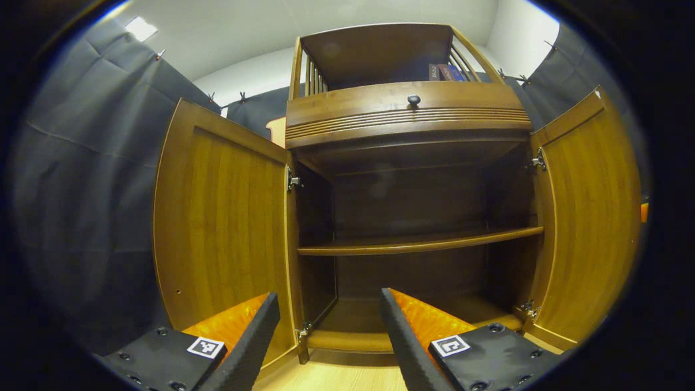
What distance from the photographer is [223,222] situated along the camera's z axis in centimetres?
23.9

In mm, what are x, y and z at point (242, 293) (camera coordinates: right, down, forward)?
(-147, 161, 248)

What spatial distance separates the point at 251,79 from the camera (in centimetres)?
138.7

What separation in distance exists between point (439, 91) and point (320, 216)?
0.492 metres

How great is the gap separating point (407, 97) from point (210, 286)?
0.478 m

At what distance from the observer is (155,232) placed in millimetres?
138

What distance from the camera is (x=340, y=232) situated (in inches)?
28.85

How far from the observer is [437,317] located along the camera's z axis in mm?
93

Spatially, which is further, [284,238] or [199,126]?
[284,238]

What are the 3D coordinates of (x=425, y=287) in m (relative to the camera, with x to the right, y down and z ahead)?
(0.294, 0.376, 0.672)

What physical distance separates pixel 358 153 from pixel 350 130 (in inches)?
3.56

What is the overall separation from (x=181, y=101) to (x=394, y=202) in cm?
67.2

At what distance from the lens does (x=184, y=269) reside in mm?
165

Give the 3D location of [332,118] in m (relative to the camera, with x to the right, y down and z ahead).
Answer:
(-0.027, -0.181, 0.412)

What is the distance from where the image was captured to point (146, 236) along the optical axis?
53.7cm

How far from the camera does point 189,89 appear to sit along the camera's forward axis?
801 millimetres

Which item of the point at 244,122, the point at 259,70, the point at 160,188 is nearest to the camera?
the point at 160,188

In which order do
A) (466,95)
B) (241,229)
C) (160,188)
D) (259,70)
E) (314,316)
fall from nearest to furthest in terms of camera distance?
(160,188), (241,229), (466,95), (314,316), (259,70)

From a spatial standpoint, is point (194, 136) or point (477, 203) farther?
point (477, 203)

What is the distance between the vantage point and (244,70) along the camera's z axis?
1.434 m

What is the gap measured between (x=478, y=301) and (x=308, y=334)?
53.4 centimetres

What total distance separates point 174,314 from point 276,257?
0.224 metres

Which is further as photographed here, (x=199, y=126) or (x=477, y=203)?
(x=477, y=203)
